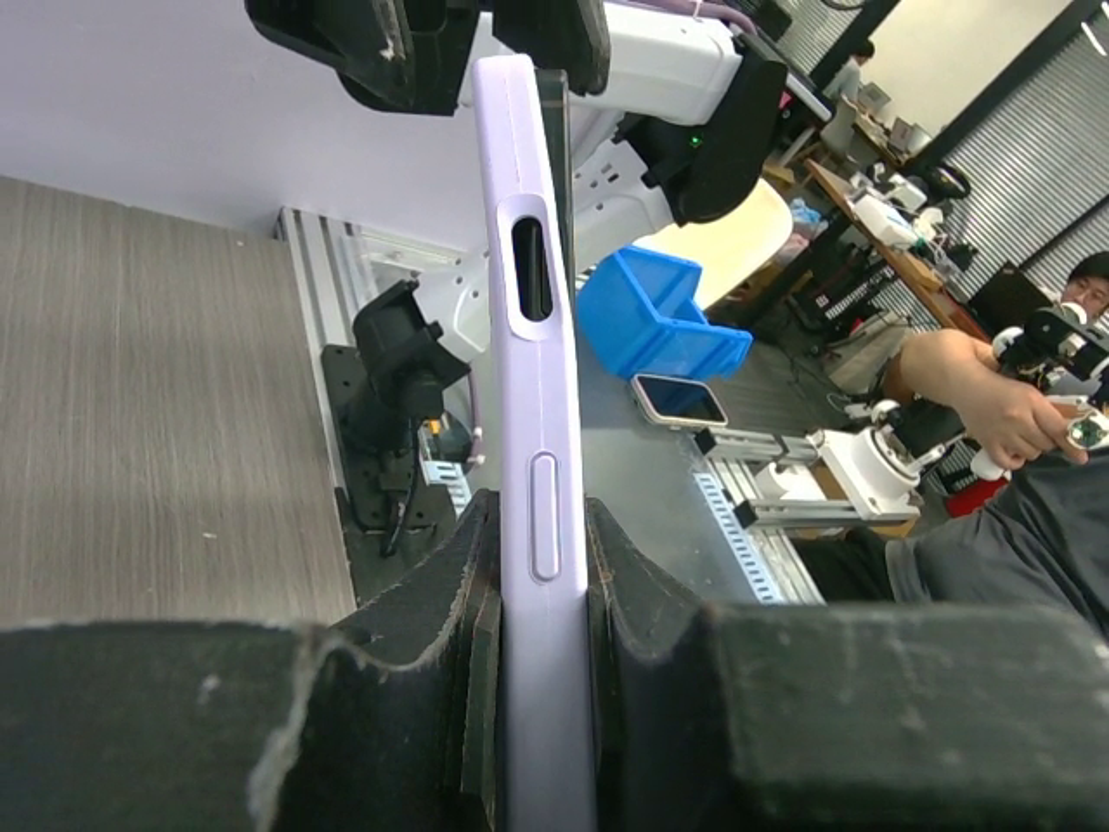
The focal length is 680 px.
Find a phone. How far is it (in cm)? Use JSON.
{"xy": [676, 403], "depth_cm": 91.0}
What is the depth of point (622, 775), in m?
0.066
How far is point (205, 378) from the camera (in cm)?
55.4
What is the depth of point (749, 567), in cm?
80.2
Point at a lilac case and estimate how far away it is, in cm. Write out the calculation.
Position in the image: (544, 572)
Endpoints: (503, 445), (579, 442)
Apparent span = √((579 − 503)² + (445 − 442)²) = 76 px
Actual span ≈ 1.1 cm
Depth = focal length × actual span ÷ apparent span = 680 × 1.1 ÷ 76 = 9.8 cm
